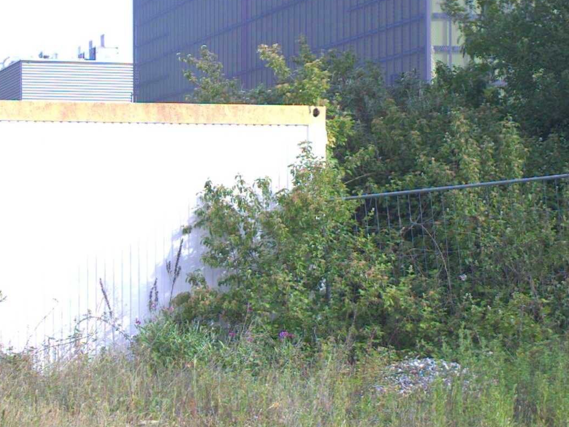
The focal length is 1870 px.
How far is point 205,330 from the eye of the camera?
17856mm

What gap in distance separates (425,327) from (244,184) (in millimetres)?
2363

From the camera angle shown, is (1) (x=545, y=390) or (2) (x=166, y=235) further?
(2) (x=166, y=235)

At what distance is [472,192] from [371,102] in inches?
141

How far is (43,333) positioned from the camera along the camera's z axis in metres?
17.5

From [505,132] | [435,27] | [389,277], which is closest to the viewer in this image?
[389,277]

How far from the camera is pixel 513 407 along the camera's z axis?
12.9 meters

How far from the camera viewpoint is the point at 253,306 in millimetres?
17490

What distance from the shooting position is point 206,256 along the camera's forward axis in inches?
706

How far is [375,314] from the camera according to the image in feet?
56.0

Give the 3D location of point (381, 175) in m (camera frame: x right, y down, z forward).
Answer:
(1.03, -0.40, 20.01)

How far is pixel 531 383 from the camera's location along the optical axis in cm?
1478

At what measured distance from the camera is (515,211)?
60.2 ft

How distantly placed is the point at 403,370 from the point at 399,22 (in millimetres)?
20733

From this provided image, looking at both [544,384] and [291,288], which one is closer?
[544,384]

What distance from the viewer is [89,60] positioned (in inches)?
2965

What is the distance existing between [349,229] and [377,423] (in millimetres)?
3774

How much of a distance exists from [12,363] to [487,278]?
15.3 ft

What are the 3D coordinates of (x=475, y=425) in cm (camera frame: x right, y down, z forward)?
(135, 149, 1331)

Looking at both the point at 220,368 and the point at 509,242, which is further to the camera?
the point at 509,242

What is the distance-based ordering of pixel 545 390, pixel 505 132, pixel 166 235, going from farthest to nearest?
pixel 505 132, pixel 166 235, pixel 545 390

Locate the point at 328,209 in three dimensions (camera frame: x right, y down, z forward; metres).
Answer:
(0.41, -0.04, 17.61)

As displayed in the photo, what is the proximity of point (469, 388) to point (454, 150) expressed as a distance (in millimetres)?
4909
